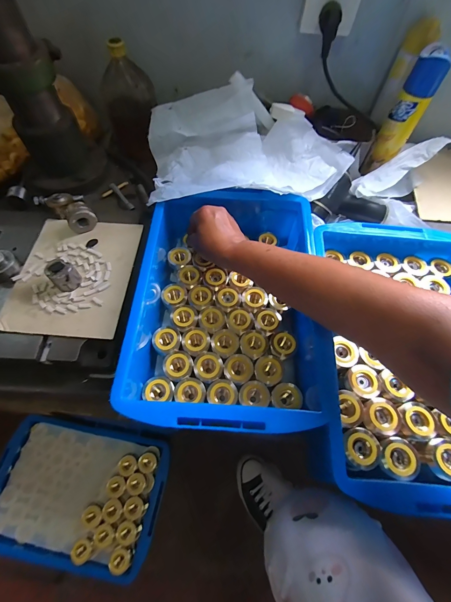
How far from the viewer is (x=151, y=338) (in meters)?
0.402

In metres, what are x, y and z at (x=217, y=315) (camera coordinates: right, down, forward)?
(-0.012, 0.022, 0.421)

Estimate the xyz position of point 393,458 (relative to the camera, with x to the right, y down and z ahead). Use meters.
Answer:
(0.187, 0.175, 0.308)

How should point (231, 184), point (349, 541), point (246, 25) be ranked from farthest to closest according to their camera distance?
point (246, 25), point (231, 184), point (349, 541)

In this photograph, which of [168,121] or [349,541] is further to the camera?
[168,121]

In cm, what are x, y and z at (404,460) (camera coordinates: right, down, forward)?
(19.5, 17.4, 30.4)

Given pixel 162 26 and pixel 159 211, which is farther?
pixel 162 26

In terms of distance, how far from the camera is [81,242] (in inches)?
17.13

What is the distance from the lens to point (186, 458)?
71.3 cm

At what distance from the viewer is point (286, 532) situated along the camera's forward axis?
0.990 ft

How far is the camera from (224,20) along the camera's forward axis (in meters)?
0.485

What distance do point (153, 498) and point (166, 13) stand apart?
92.7 centimetres

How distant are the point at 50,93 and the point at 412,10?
22.99 inches

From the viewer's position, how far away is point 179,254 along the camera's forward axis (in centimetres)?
47.1

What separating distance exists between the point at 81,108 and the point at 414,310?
0.660 m

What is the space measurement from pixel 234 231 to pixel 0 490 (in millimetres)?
725

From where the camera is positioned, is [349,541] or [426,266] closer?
[349,541]

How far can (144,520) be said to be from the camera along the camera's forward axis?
56.5cm

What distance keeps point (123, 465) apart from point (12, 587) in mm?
447

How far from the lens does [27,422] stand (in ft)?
2.142

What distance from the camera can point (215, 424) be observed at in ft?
0.949

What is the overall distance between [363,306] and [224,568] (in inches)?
28.10

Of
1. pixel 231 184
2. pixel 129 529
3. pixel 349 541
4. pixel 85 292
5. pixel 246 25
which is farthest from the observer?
pixel 129 529
